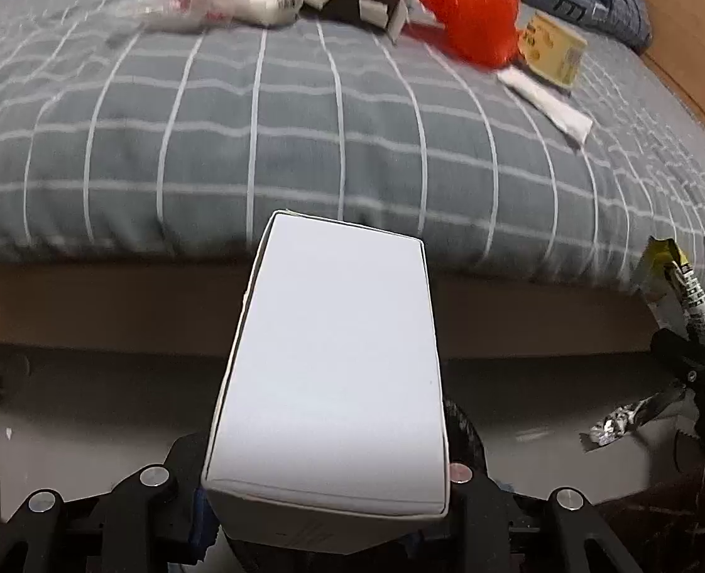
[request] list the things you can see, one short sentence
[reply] There's a box, a bed with a checked cover, a red bag, a yellow cheese-patterned item, some wrappers and parts of a gripper.
[request] Estimate the distance from the camera to the grey checked bed located at (276, 132). Measure in millimetres. Answer in JSON.
[reply] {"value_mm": 199}
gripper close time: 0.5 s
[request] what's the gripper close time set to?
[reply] 0.5 s
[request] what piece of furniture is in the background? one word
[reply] Bed
[request] Check: the white box located at (333, 365) nearer than 130 millimetres to camera? Answer in JSON.
[reply] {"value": true}
[request] With point (475, 141) as zero, what's the depth of point (475, 350)? Measure in millimetres. Answer in JSON.
[reply] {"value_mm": 210}
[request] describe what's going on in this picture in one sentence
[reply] A gripper is at a plain white box in front of a bed with a grey checked cover and assorted small items on it.
